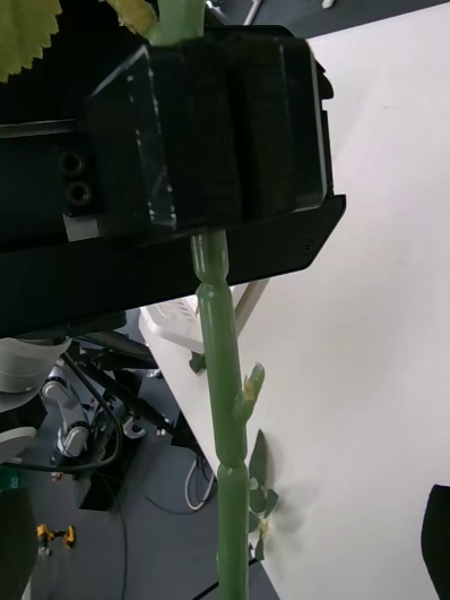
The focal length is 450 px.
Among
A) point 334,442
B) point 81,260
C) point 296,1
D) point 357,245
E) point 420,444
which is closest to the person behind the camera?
point 81,260

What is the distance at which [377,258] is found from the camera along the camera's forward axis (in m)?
0.537

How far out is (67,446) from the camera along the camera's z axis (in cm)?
261.0

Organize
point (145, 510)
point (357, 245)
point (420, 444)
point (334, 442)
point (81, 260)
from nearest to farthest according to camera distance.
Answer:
1. point (81, 260)
2. point (420, 444)
3. point (334, 442)
4. point (357, 245)
5. point (145, 510)

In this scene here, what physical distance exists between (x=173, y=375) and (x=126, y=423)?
174.4cm

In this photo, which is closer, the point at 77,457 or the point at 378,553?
the point at 378,553

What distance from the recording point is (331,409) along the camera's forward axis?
1.719 ft

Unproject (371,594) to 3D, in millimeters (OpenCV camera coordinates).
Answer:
(134, 270, 417)

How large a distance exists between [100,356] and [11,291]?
1111 millimetres

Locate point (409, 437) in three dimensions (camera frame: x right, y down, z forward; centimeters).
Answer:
(17.8, 13.2, 43.4)

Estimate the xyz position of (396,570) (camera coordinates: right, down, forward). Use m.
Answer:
(0.153, 0.241, 0.406)

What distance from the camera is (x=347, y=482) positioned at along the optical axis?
1.558 ft

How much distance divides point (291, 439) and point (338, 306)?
6.98 inches

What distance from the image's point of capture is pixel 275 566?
521mm

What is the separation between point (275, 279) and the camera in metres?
0.696

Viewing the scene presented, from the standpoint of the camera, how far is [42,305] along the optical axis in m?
0.116

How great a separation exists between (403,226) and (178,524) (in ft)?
6.163

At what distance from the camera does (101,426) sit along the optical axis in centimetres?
266.0

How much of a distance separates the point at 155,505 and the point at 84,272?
7.693ft

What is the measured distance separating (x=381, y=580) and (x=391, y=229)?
36.5cm

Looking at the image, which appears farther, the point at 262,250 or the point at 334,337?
the point at 334,337

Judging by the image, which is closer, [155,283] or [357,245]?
[155,283]

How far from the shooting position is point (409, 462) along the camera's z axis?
0.425 metres
